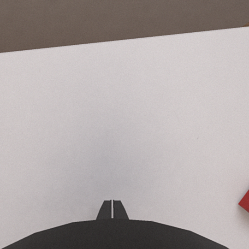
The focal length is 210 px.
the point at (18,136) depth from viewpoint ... 18.0 cm
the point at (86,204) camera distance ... 18.4 cm
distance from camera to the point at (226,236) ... 19.4 cm
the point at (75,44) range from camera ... 99.8 cm
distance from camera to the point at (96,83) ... 18.8 cm
